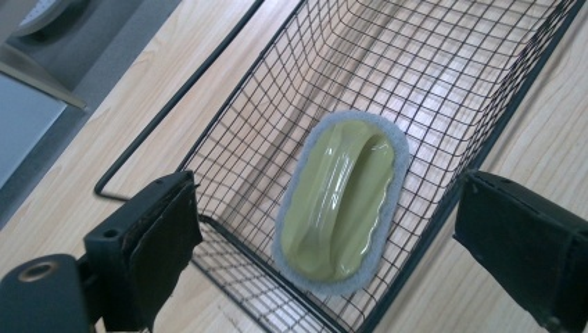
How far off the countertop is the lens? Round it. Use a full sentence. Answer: The camera is 0.24 m above the countertop.
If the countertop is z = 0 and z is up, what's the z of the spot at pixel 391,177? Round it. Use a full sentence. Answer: The spot at pixel 391,177 is 0.03 m above the countertop.
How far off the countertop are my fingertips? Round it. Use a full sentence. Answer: To bring its tips level with the countertop, the hand must descend 0.13 m.
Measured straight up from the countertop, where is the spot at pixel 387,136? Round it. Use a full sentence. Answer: Measured up from the countertop, the spot at pixel 387,136 is at 0.03 m.
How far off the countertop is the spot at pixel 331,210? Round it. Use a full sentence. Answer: Relative to the countertop, the height of the spot at pixel 331,210 is 0.05 m.
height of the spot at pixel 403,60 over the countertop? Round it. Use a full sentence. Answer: Measured up from the countertop, the spot at pixel 403,60 is at 0.00 m.
